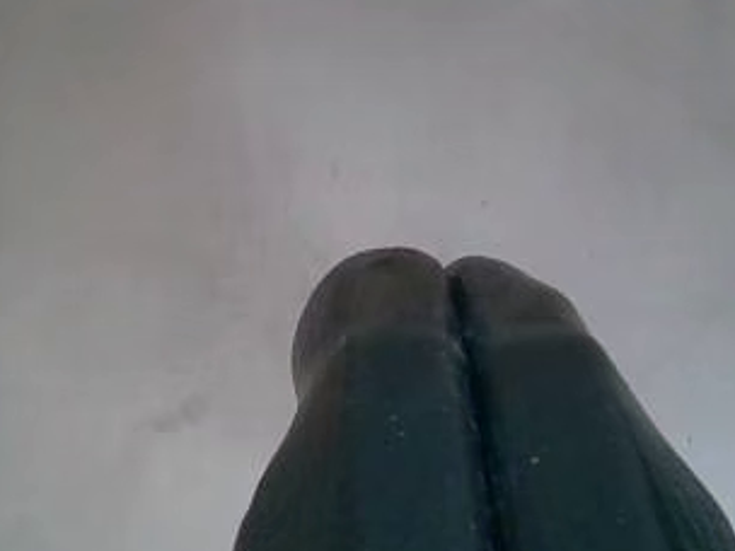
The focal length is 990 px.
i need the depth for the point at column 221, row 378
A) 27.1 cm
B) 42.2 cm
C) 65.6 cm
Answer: C
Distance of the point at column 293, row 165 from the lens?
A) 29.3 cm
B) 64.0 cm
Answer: B
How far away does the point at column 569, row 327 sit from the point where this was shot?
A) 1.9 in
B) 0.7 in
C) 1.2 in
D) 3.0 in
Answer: D
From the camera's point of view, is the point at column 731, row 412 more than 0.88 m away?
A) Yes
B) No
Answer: B
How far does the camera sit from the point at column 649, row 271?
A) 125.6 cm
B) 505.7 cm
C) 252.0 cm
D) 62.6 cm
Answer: D
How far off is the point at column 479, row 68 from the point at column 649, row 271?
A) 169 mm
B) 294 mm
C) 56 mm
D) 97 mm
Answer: A
